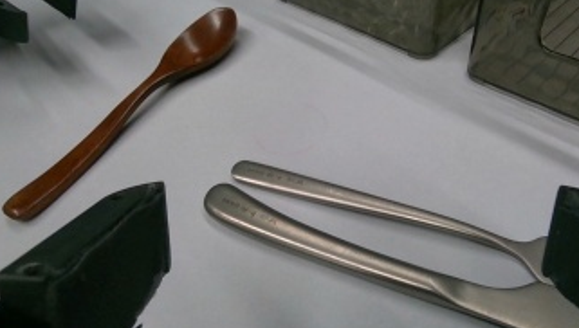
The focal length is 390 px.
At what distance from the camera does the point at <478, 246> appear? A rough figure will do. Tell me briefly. I'd estimate 15 cm.
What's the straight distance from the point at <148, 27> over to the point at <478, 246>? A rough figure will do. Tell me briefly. approx 29 cm
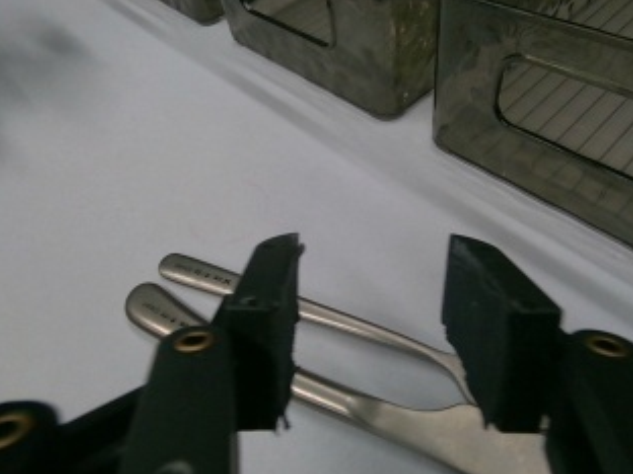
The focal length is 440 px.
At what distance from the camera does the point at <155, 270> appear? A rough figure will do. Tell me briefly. I'd estimate 20 cm.
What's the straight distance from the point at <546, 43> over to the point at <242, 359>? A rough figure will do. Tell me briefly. approx 14 cm
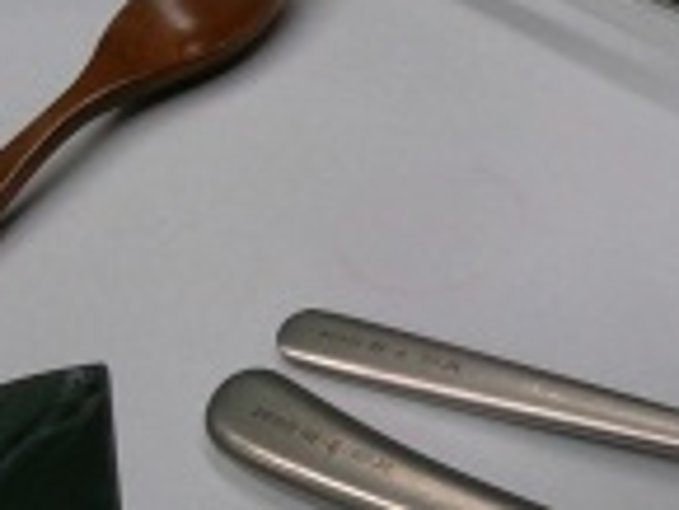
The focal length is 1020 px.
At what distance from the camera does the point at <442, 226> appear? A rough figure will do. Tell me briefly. I'd estimate 21 cm.
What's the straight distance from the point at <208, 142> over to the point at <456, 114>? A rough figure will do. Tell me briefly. approx 6 cm
